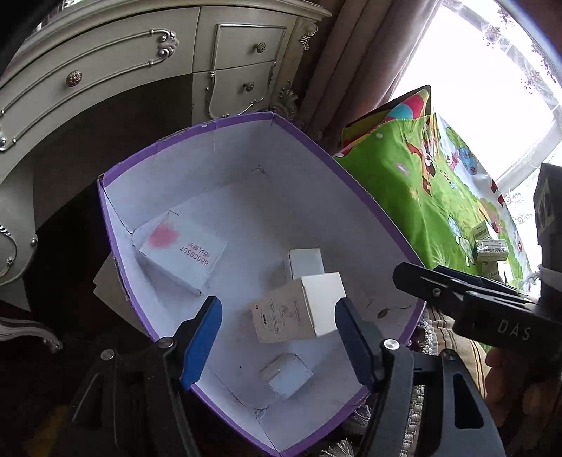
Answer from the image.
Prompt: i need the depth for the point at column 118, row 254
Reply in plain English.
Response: It's roughly 13.7 cm from the lens.

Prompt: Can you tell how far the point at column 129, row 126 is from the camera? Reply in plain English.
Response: Around 30.2 cm.

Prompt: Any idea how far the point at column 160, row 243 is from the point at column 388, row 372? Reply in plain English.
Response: Approximately 24.2 cm.

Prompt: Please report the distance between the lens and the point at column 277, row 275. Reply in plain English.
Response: About 27.5 cm from the camera.

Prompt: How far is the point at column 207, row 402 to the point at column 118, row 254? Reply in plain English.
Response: The distance is about 12.7 cm.

